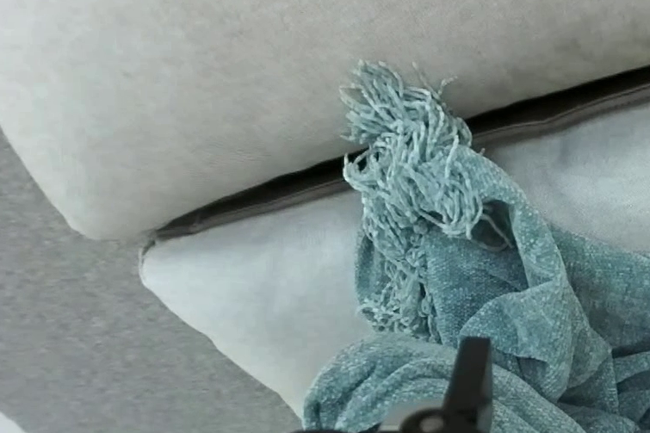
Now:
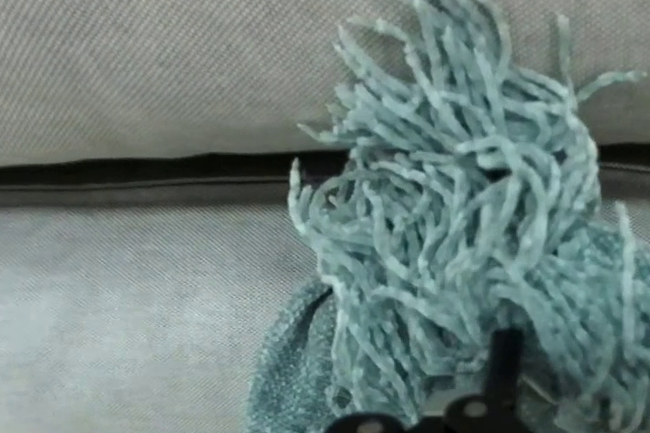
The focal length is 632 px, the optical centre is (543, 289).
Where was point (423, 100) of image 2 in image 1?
[374, 110]
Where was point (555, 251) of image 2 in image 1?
[426, 156]
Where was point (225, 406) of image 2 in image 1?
[348, 294]
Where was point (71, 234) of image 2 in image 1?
[268, 224]
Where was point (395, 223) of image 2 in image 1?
[381, 167]
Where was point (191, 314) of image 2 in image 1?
[325, 249]
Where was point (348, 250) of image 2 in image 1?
[366, 184]
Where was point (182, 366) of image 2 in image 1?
[325, 277]
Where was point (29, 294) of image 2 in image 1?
[255, 257]
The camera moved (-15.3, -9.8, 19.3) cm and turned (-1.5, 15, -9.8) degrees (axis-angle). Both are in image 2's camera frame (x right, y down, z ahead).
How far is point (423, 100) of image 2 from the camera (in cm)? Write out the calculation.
Same point in image 1: (374, 110)
Lens distortion: small
With the camera's turn undone = (374, 110) rotated by (1.5, -15, 9.8) degrees = (217, 27)
Parallax in x = 217 - 423 = -206 px
Pixels from centre = 217 - 543 = -326 px
Depth = (focal length × move right - pixels from centre × move ahead) / parallax = (632 × (-15.3) - (-326) × 19.3) / (-206) = (-9669.6 - (-6291.8)) / (-206) = -3377.8 / (-206) = 16.4 cm
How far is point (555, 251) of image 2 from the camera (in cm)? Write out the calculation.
Same point in image 1: (426, 156)
Lens distortion: small
With the camera's turn undone = (426, 156) rotated by (1.5, -15, 9.8) degrees = (270, 92)
Parallax in x = 270 - 555 = -285 px
Pixels from centre = 270 - 543 = -273 px
Depth = (focal length × move right - pixels from centre × move ahead) / parallax = (632 × (-15.3) - (-273) × 19.3) / (-285) = (-9669.6 - (-5268.9)) / (-285) = -4400.7 / (-285) = 15.4 cm
